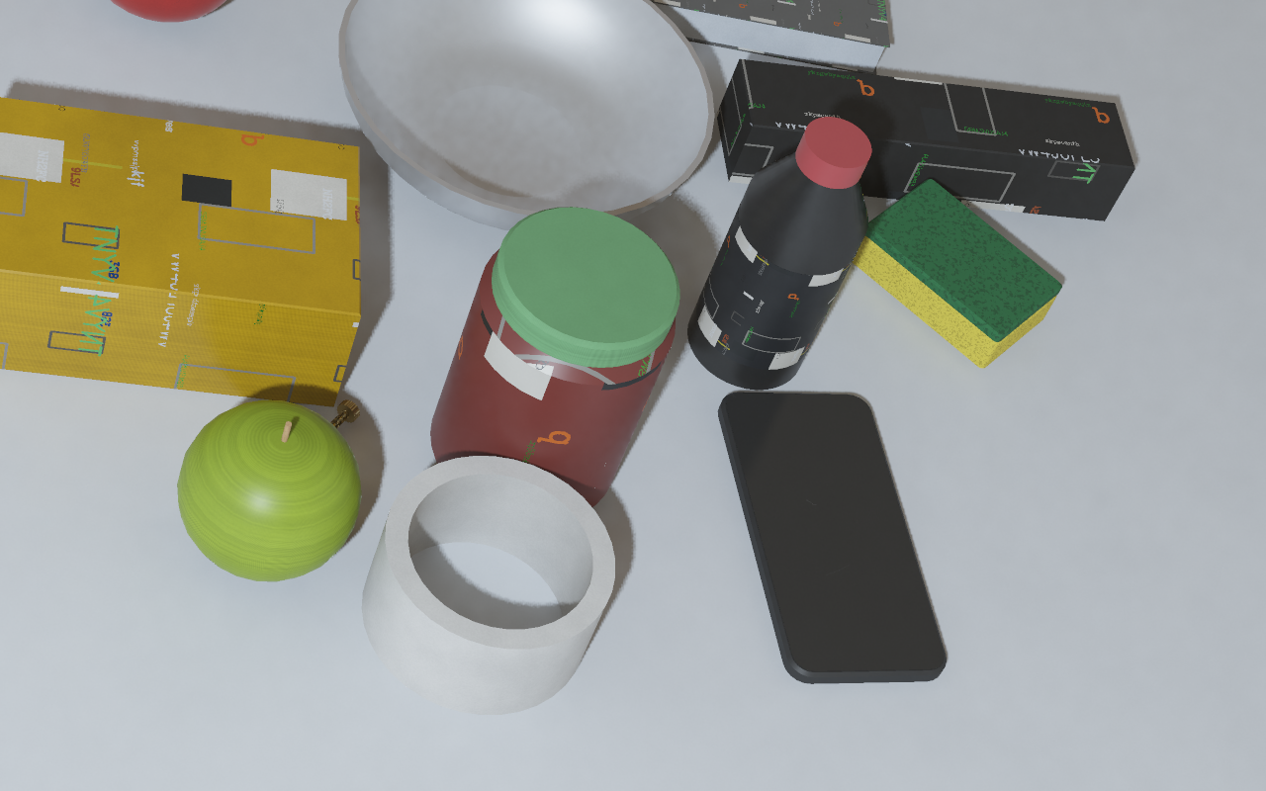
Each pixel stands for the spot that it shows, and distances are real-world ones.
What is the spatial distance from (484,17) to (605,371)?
30.3 centimetres

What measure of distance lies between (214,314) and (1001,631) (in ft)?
1.207

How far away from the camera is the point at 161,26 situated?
1.309 m

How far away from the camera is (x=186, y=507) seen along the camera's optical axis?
3.588ft

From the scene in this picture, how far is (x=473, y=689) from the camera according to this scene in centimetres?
109.9

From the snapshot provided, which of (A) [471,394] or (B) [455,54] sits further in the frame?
(B) [455,54]

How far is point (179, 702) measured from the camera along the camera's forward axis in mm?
1079

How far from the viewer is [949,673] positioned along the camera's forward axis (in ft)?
3.908

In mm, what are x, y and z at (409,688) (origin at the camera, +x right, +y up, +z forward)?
(-89, -118, 1112)

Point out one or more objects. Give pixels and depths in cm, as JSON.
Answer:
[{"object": "jar", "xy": [561, 348], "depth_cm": 109.4}]

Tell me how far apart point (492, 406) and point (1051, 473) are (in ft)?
0.968

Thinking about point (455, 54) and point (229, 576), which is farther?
point (455, 54)

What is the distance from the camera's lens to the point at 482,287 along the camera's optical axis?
1.120 m

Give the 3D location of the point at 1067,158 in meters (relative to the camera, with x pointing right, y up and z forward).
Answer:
(0.213, 0.116, 1.361)

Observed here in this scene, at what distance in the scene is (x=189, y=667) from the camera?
109.0 cm

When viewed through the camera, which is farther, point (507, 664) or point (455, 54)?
point (455, 54)

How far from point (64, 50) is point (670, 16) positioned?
30.3 centimetres

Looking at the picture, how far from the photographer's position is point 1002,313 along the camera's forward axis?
130.0cm
